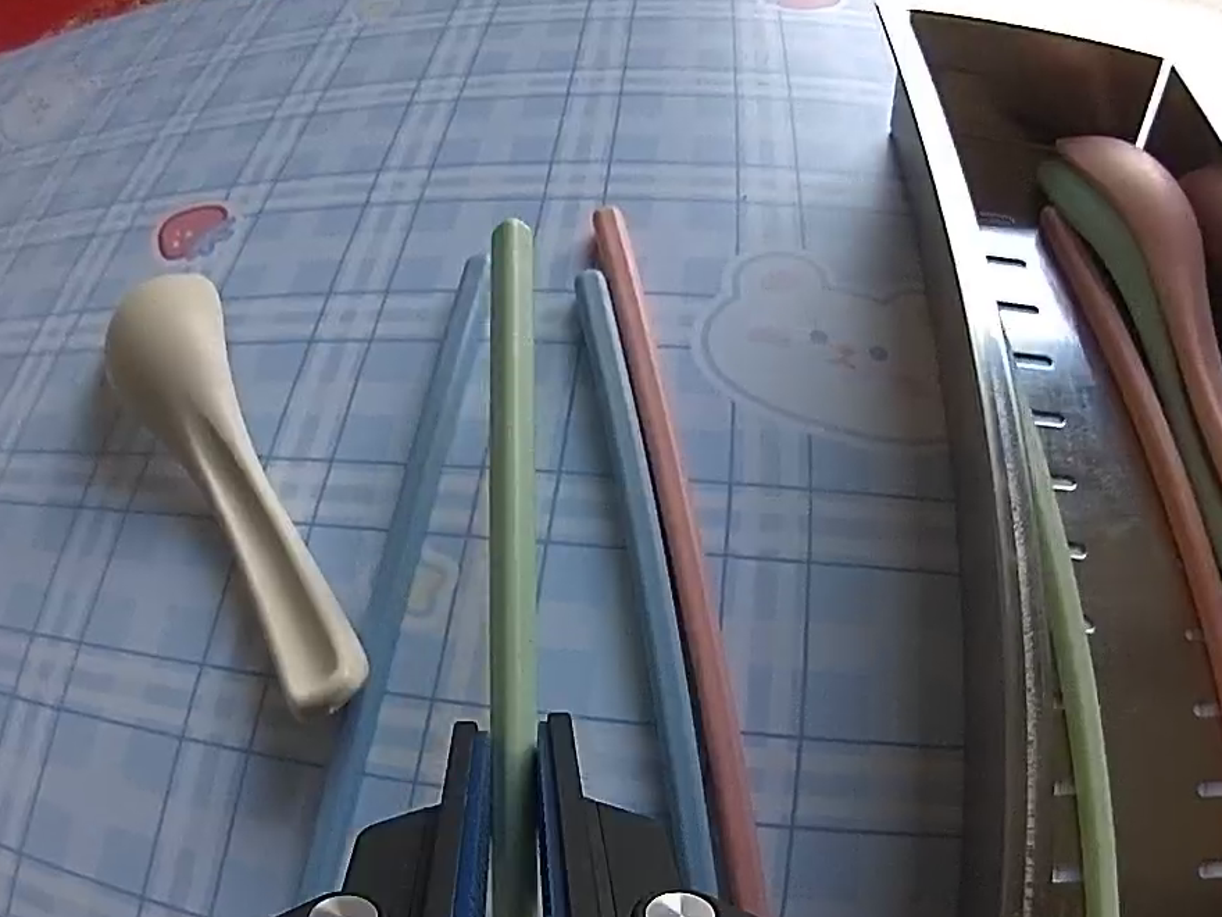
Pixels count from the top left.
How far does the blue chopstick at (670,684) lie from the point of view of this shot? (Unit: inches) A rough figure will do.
6
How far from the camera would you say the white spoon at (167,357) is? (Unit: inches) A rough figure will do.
7
